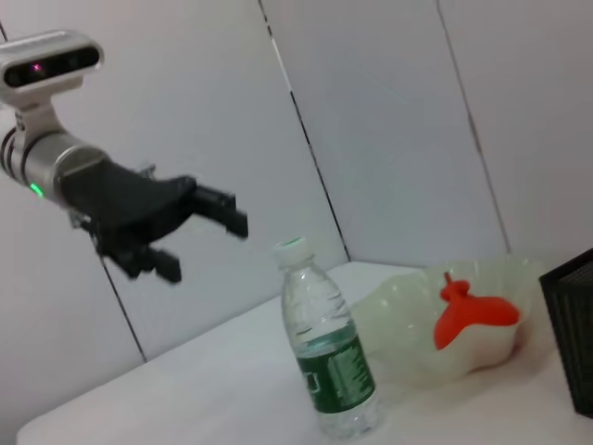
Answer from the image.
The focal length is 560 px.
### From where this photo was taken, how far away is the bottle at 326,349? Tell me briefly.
Estimated at 477mm.

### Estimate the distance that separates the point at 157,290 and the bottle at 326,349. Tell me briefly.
It comes to 511mm.

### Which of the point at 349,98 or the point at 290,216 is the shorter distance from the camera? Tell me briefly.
the point at 349,98

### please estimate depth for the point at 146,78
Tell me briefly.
Maybe 902mm.

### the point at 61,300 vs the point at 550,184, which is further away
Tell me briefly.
The point at 61,300, by depth.

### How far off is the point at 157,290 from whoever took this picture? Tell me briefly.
It's roughly 919mm from the lens.

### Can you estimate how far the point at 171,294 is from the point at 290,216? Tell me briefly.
About 249mm.

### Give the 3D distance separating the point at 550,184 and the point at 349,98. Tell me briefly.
About 361mm.

